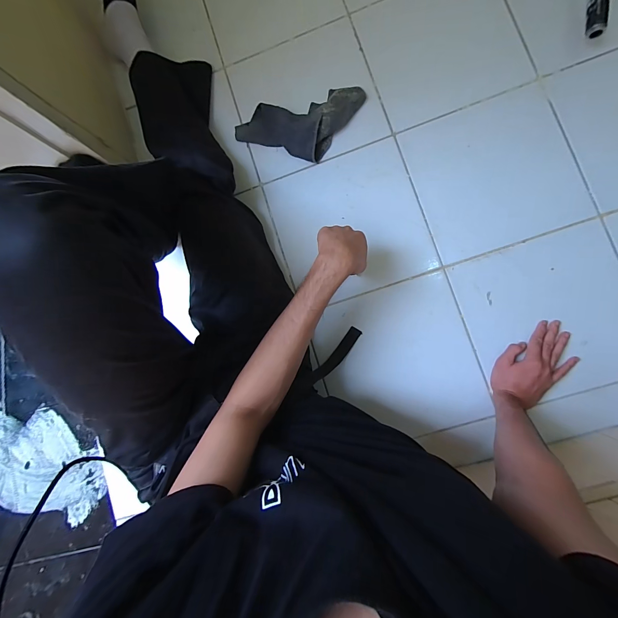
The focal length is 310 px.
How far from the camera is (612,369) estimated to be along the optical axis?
558 mm

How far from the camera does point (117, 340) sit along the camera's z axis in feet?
0.994

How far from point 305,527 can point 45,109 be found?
0.686 meters

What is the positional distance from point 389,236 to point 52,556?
3.685 feet

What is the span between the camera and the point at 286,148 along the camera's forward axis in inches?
25.80

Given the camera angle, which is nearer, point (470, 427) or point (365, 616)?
point (365, 616)

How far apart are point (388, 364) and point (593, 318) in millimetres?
378

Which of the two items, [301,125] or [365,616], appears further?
[301,125]

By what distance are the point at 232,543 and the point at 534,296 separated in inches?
24.95

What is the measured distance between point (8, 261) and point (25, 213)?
0.122 feet

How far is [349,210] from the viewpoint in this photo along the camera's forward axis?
0.651 m

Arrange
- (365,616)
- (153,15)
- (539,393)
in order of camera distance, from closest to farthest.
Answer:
(365,616) < (539,393) < (153,15)

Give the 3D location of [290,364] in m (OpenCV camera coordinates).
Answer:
(-0.026, 0.078, 0.428)

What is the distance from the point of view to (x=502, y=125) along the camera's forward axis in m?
0.610

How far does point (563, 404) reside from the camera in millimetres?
570

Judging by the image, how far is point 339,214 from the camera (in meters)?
0.652

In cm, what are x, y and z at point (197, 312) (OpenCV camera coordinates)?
(-20.1, 0.6, 54.8)

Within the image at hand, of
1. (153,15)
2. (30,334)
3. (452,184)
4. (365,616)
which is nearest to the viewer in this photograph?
(365,616)

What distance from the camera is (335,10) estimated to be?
2.235 ft

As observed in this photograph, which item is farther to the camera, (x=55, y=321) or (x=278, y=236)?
(x=278, y=236)

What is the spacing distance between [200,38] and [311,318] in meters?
0.740

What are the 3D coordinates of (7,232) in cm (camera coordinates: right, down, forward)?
(-21.4, -5.4, 21.7)

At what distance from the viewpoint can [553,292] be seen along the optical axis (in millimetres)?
578
